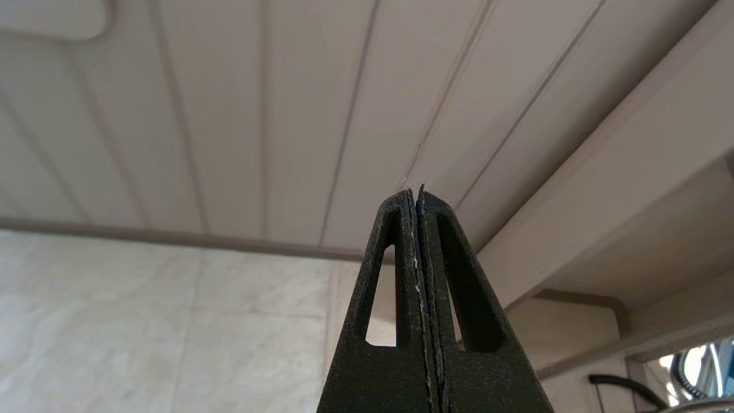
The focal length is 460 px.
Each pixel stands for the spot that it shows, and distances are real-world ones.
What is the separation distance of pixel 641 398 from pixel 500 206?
0.61 m

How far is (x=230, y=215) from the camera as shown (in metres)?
0.97

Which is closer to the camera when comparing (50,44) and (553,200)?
(50,44)

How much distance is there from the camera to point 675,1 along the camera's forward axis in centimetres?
54.8

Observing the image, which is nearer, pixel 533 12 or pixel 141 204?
pixel 533 12

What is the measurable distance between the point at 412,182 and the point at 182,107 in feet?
1.37

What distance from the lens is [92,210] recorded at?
945 millimetres

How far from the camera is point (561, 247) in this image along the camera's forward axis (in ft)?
2.31

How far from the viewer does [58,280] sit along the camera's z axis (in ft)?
3.15

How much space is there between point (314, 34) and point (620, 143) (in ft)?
1.41

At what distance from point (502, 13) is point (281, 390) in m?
0.81

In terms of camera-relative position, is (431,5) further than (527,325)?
No

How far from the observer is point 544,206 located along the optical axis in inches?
30.35

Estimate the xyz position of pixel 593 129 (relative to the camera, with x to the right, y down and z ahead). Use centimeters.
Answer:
(36.6, -12.4, 73.8)

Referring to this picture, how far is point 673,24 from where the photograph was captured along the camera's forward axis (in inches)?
22.59

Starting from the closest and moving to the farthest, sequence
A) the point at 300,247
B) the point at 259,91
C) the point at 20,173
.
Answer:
the point at 259,91 < the point at 20,173 < the point at 300,247

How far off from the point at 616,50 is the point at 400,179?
399mm

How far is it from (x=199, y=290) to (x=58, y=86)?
50.7 centimetres

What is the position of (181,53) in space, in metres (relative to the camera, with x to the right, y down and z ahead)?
(-0.244, -0.201, 0.613)

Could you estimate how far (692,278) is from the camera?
1.02 meters

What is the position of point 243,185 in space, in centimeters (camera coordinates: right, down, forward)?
(-23.4, -3.8, 87.5)

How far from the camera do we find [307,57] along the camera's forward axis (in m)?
0.62

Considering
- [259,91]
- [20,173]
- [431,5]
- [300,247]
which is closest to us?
[431,5]
